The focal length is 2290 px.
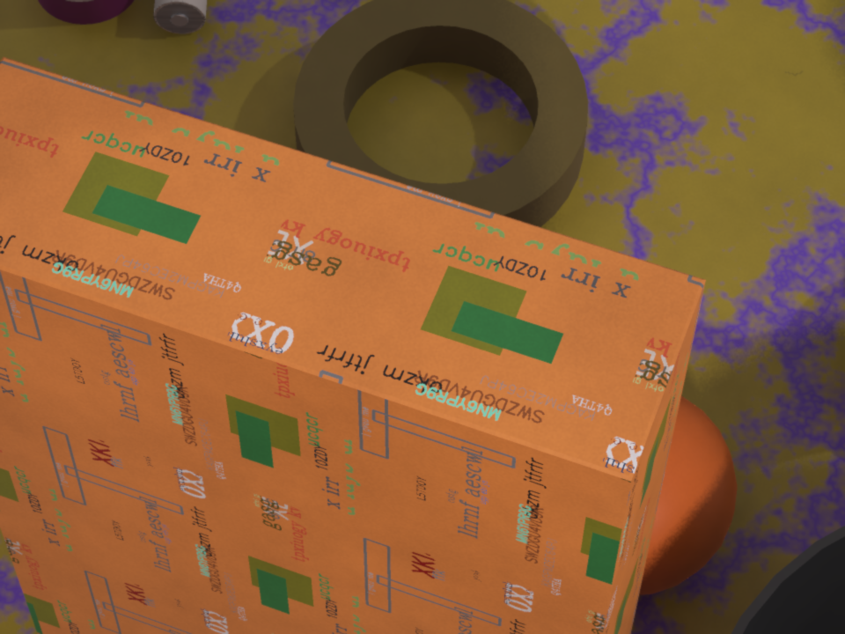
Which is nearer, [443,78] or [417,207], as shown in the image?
[417,207]

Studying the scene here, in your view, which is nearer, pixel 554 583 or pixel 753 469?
pixel 554 583

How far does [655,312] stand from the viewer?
0.551 meters

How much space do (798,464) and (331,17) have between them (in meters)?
0.271

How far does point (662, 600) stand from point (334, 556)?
0.216m

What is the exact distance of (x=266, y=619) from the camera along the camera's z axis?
68.6 centimetres

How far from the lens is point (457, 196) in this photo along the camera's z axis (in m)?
0.869

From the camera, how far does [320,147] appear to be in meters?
0.881

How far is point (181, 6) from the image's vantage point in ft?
3.028

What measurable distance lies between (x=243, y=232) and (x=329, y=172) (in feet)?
0.090

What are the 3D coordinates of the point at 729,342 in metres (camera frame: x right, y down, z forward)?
(0.116, 0.010, 0.865)

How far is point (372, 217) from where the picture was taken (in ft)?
1.853

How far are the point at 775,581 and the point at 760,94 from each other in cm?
29.2

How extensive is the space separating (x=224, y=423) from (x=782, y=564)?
0.990 ft

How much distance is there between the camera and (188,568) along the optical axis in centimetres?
67.5

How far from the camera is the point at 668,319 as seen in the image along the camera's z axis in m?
0.550

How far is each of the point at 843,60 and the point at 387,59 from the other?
186 millimetres

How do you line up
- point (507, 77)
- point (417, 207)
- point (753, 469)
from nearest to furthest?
1. point (417, 207)
2. point (753, 469)
3. point (507, 77)

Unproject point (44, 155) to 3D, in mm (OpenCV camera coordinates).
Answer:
(-95, -40, 574)

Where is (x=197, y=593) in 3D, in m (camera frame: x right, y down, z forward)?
(-0.068, 0.083, 0.689)

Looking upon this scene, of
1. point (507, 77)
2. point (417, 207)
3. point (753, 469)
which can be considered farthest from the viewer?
point (507, 77)

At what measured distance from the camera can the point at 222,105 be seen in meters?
0.920

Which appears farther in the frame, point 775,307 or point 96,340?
point 775,307
